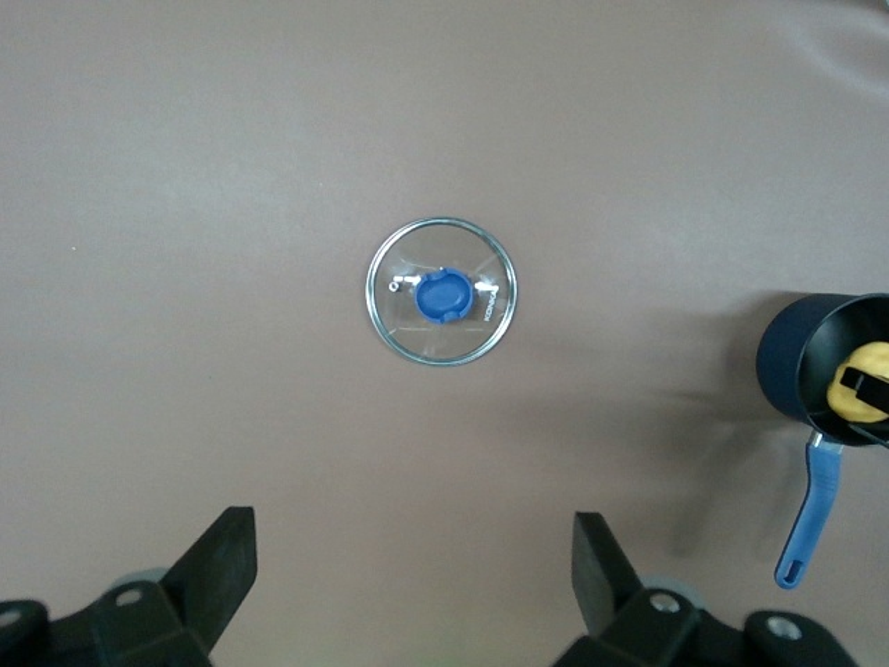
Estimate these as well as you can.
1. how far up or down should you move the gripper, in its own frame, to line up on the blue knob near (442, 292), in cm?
Up by 7.6 centimetres.
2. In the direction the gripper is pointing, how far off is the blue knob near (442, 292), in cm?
41.5 centimetres.
